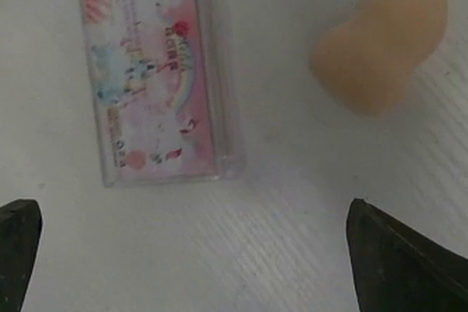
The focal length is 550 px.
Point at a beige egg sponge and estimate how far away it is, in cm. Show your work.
Position in the image: (365, 59)
Edges: (359, 8), (414, 67)
Size in the image = sqrt((414 - 359)**2 + (67 - 8)**2) = 81 px
Real size ~ 2.9 cm
Distance from the camera = focal length * real size / size in the image = 550 * 2.9 / 81 = 19.7 cm
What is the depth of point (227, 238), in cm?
25.0
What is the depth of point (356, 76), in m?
0.193
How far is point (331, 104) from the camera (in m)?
0.230
